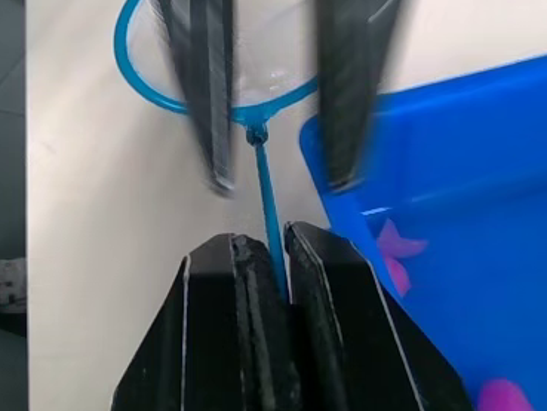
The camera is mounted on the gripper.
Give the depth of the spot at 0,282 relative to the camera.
~97.7 cm
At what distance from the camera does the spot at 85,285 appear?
~26.5 cm
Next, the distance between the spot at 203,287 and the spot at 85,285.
~21.0 cm
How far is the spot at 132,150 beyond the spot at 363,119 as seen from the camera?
~21.1 cm
